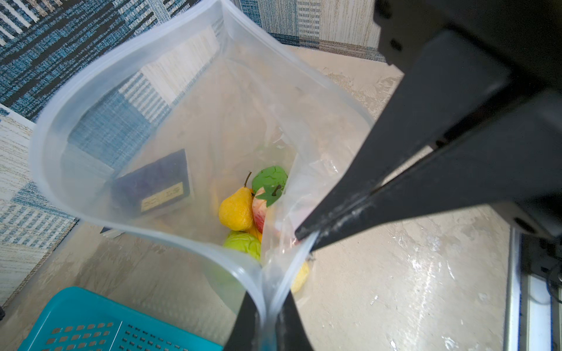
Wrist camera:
The left/right displacement of the red apple relative to the tool tip is 1 centimeter to the left.
The yellow pear sits 20 centimeters from the gripper's fingertips.
